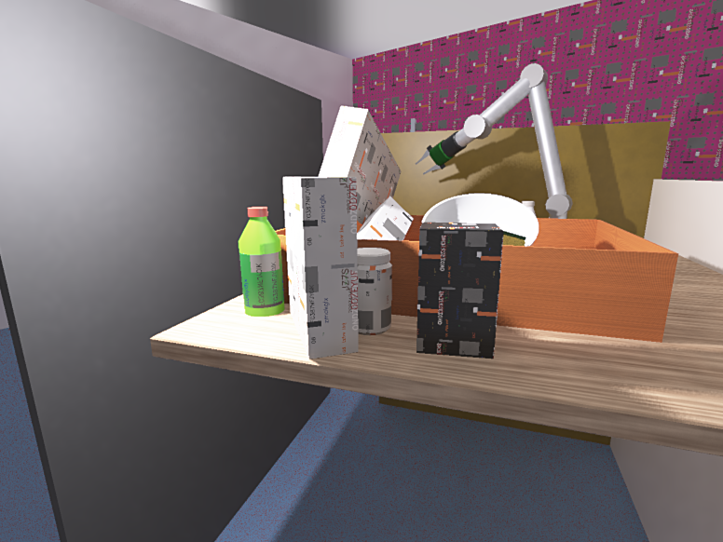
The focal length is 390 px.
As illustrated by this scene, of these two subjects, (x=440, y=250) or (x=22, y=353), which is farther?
(x=22, y=353)

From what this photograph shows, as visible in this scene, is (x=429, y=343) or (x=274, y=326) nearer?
(x=429, y=343)

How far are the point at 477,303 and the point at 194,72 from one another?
883mm

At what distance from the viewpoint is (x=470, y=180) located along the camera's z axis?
1.458m

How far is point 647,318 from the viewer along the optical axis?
1.677 ft

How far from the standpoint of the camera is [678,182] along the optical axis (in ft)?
3.594

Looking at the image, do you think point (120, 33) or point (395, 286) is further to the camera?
point (120, 33)

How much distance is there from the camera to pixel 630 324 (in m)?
0.520

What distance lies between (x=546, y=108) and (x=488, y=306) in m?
0.860

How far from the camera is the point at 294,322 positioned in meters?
0.585

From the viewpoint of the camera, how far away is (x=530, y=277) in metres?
0.546

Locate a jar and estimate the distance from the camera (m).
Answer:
(374, 291), 0.524 m

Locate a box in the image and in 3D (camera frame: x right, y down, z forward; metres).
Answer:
(361, 160), at (0.001, -0.214, 0.757)

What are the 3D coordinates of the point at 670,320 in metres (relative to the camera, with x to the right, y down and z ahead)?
(0.469, 0.076, 0.588)

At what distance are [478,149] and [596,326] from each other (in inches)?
40.89

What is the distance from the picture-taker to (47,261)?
65.9 centimetres

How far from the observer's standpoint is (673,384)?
41.1cm

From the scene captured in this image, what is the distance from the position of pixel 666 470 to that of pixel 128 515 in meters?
1.341

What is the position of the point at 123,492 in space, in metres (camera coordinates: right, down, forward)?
(-0.505, 0.469, 0.830)
